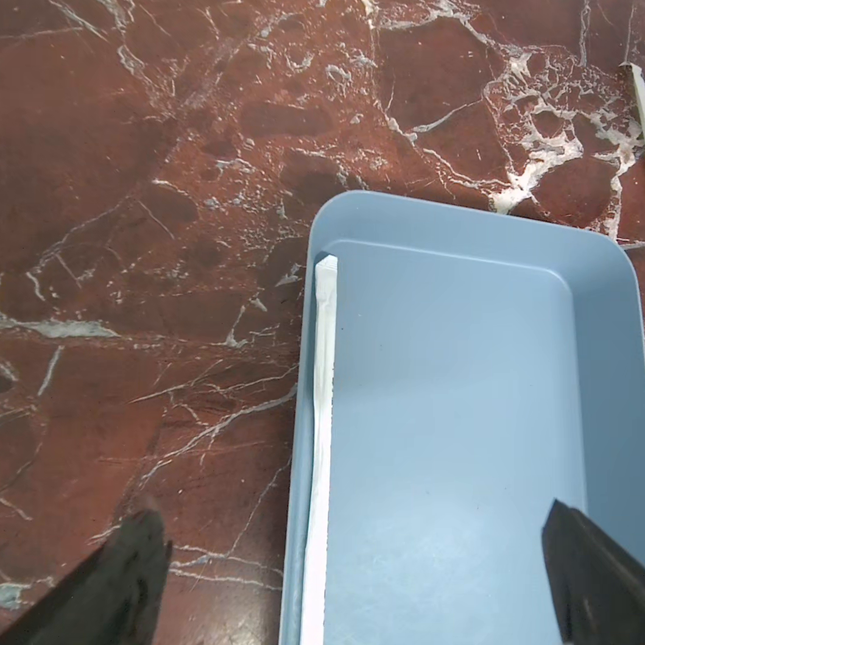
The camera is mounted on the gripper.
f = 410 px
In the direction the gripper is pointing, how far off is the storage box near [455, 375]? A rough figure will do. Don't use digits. twelve centimetres
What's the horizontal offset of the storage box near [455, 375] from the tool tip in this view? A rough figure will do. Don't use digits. right by six centimetres
